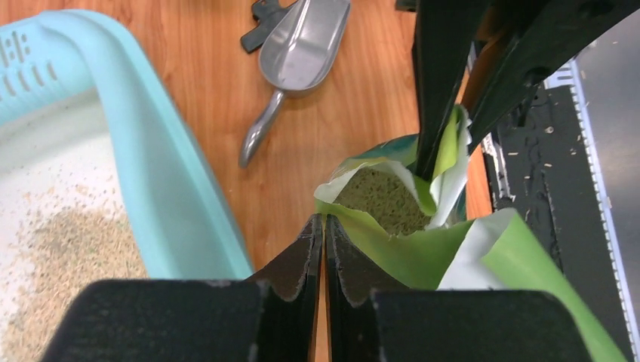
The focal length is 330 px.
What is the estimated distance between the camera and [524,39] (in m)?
0.11

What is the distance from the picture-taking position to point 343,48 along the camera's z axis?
0.41 metres

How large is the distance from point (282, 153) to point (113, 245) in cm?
21.5

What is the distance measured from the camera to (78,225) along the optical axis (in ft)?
1.20

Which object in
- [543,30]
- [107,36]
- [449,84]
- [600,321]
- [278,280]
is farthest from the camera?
[600,321]

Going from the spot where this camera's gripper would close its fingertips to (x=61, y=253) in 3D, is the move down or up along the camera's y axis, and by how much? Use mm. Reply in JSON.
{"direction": "down", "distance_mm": 59}

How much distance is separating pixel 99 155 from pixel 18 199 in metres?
0.10

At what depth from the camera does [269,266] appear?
88mm

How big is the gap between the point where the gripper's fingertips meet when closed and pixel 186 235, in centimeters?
13.2

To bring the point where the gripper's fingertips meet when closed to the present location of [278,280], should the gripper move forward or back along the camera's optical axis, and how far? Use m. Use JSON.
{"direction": "back", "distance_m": 0.071}

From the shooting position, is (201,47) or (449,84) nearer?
(449,84)

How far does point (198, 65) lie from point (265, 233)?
22.5 centimetres

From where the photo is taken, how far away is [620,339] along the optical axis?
1.126 ft

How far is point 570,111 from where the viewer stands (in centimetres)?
38.4

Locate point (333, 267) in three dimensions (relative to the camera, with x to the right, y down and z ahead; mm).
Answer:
(2, 23, 91)

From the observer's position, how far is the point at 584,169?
37.2 cm

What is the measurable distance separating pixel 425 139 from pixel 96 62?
283 mm

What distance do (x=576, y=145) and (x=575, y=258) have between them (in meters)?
0.13

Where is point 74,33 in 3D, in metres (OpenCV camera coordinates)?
(-0.223, -0.133, 0.285)

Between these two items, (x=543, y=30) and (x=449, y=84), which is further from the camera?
(x=449, y=84)

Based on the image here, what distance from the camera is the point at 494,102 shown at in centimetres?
13.8

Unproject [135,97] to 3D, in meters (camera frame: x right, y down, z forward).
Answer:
(-0.161, -0.073, 0.273)

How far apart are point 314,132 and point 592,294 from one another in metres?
0.36

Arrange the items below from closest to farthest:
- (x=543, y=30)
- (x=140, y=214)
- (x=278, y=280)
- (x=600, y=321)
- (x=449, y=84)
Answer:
(x=278, y=280)
(x=543, y=30)
(x=449, y=84)
(x=140, y=214)
(x=600, y=321)

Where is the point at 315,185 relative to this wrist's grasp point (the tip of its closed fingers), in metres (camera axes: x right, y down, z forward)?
(-0.011, -0.015, 0.229)

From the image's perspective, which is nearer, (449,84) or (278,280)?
(278,280)

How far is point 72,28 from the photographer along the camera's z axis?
0.944 feet
